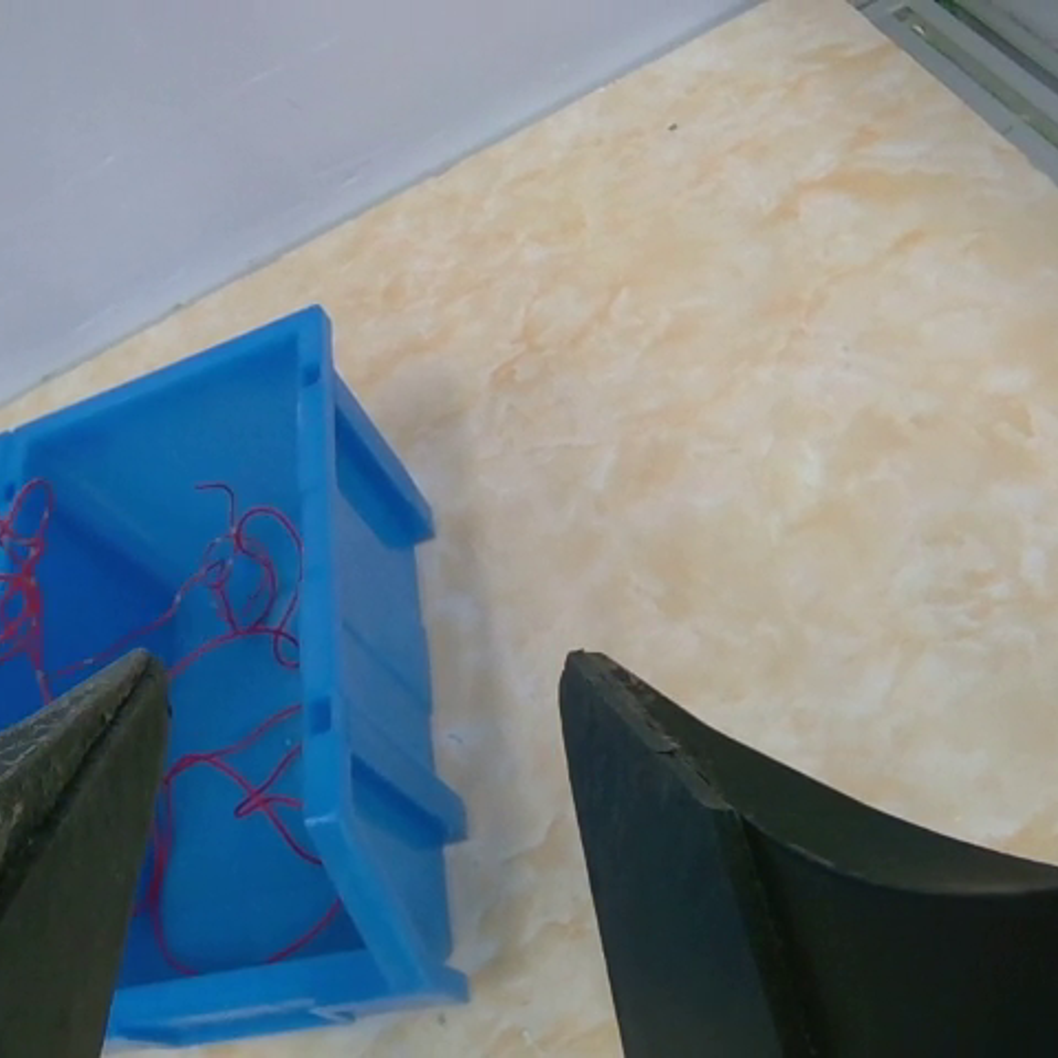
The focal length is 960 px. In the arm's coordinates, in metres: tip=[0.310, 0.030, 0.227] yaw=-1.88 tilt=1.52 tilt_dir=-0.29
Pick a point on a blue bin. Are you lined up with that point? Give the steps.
Blue bin: at (245, 419)
Spot straight below the gripper: (661, 962)
Gap right in the picture ≈ -0.120 m
Gap up in the picture ≈ 0.207 m
Picture right, in the arm's axes = (cos(yaw), sin(yaw)) = (cos(-1.88), sin(-1.88)) = (-0.304, -0.953)
Picture up, in the arm's axes = (-sin(yaw), cos(yaw)) = (0.953, -0.304)
Move = gap right × picture right + gap up × picture up = -0.120 × (-0.304, -0.953) + 0.207 × (0.953, -0.304) = (0.234, 0.051) m
Target = tip + move = (0.310, 0.030) + (0.234, 0.051) = (0.544, 0.081) m
Length of the move = √(0.234² + 0.051²) = 0.239 m
Lined up (within 0.02 m)? 0.239 ≥ 0.02, so no
